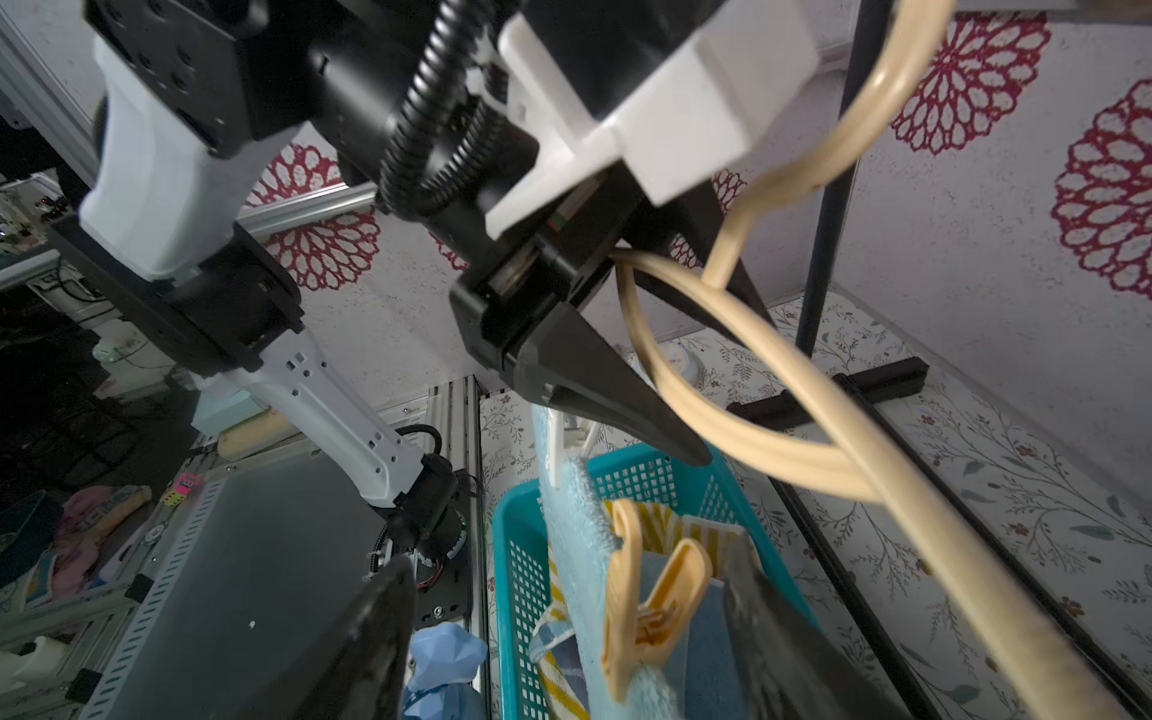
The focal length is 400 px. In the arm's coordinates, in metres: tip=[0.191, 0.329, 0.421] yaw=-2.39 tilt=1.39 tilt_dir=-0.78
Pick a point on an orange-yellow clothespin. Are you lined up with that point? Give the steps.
Orange-yellow clothespin: at (674, 598)
Where the gripper would land, going straight down: (605, 665)
Gap right in the picture: about 0.024 m
Gap up in the picture: about 0.013 m
Picture right, in the arm's axes = (cos(yaw), sin(yaw)) = (cos(-2.39), sin(-2.39)) = (-0.731, -0.683)
Picture up, in the arm's axes = (-sin(yaw), cos(yaw)) = (0.683, -0.731)
Move = gap right * picture right + gap up * picture up = 0.024 * (-0.731, -0.683) + 0.013 * (0.683, -0.731) = (-0.009, -0.026) m
Goal = tip + move = (0.191, 0.329) + (-0.009, -0.026) = (0.182, 0.303) m
Distance to move = sqrt((-0.009)^2 + (-0.026)^2) = 0.028 m
Lined up (within 0.02 m)? 0.028 >= 0.02, so no
